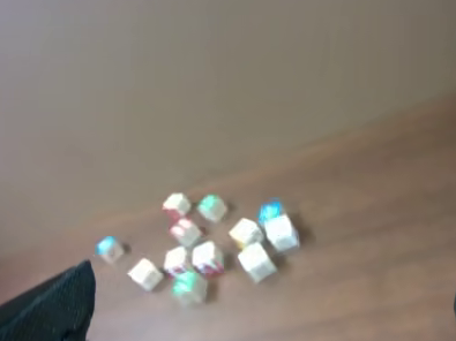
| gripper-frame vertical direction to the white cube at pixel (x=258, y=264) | down |
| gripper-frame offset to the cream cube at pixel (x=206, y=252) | left: 97 mm, down: 269 mm and forward: 329 mm |
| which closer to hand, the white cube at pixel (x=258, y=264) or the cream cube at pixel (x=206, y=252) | the white cube |
